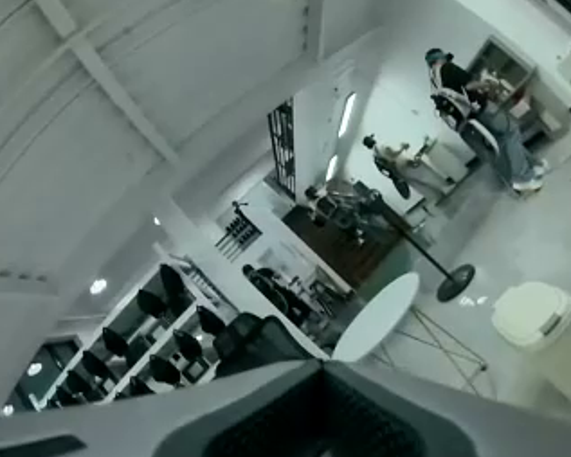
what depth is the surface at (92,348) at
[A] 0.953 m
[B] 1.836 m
B

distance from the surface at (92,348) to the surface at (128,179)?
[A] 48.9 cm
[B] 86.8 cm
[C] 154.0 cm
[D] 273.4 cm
C

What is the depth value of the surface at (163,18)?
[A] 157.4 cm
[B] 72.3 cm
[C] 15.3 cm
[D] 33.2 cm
A

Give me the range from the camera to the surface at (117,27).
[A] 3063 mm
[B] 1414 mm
B

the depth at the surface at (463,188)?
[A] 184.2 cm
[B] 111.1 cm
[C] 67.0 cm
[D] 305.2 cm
D

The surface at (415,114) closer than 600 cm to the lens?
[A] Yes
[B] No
A

